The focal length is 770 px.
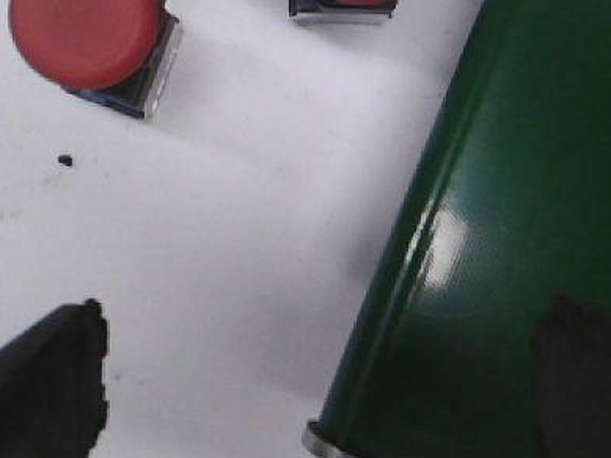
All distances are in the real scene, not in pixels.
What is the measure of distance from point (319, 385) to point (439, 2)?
0.149m

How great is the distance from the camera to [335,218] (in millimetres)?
285

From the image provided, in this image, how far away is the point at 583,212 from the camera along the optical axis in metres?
0.218

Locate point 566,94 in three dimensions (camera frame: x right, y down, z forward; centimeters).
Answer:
(7.4, -3.8, 21.6)

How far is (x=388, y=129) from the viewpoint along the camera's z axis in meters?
0.285

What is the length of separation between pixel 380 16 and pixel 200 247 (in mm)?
105

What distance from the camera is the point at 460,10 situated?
28.5 cm

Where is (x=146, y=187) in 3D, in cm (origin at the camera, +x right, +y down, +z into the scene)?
(-5.8, -1.5, 28.2)

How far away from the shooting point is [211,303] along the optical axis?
28.4cm

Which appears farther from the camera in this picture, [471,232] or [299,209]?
[299,209]

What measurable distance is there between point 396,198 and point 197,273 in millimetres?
79

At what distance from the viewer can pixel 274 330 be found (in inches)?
11.24

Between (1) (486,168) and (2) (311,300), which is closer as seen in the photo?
(1) (486,168)

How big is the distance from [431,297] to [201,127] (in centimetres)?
11.4

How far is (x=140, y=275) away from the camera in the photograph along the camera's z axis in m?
0.283

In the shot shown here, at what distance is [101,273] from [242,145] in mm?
69

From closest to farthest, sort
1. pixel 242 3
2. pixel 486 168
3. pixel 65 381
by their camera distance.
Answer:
pixel 65 381 → pixel 486 168 → pixel 242 3

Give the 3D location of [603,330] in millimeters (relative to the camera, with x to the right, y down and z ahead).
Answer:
(41, 14, 106)

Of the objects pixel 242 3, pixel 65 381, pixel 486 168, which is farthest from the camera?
pixel 242 3

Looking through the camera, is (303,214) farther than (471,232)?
Yes

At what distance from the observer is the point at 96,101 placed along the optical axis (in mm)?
257

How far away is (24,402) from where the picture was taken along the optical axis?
0.092 meters

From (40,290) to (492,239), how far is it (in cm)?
16.2
